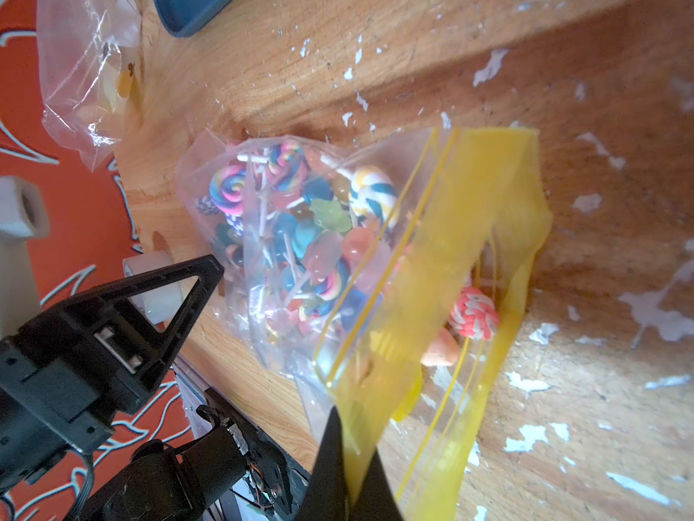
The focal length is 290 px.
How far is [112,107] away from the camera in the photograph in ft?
0.99

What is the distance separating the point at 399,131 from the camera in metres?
0.12

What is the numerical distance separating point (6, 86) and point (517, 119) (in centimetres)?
67.7

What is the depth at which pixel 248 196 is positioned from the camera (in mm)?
171

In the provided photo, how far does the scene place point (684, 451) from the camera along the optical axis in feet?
0.29

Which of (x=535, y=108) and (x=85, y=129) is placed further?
(x=85, y=129)

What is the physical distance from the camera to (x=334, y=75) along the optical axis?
137mm

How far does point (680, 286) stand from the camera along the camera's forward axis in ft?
0.26

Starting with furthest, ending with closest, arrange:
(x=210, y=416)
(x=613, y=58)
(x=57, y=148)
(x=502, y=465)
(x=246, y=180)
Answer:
(x=57, y=148) > (x=210, y=416) > (x=246, y=180) > (x=502, y=465) > (x=613, y=58)

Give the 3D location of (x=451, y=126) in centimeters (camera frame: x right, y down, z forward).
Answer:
(3.9, -4.6, 10.7)

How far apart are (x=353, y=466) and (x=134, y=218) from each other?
22.55 inches

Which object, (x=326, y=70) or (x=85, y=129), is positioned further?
(x=85, y=129)

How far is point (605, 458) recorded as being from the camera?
0.10m

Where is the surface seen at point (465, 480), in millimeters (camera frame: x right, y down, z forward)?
(60, 104, 150)

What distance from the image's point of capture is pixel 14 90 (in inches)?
16.96

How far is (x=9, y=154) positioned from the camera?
43.3 centimetres

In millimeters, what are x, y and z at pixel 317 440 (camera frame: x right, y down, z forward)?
(-25, 139, 246)

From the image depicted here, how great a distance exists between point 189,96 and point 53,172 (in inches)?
15.97

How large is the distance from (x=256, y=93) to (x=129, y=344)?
0.16 metres

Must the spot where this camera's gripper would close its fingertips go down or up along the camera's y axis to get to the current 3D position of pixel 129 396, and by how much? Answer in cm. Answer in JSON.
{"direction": "down", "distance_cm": 2.7}

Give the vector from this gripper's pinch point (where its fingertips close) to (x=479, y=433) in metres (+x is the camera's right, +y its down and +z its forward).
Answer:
(0.060, 0.025, 0.039)

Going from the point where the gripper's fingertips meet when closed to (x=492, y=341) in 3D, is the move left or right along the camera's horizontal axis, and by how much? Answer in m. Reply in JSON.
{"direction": "right", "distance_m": 0.056}

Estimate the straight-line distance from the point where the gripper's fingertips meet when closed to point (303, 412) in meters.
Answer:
0.18

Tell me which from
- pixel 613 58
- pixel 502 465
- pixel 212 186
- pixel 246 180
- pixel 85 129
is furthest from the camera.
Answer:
pixel 85 129

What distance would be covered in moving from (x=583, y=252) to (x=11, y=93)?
2.305 feet

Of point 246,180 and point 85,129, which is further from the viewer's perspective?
point 85,129

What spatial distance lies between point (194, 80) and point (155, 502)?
365mm
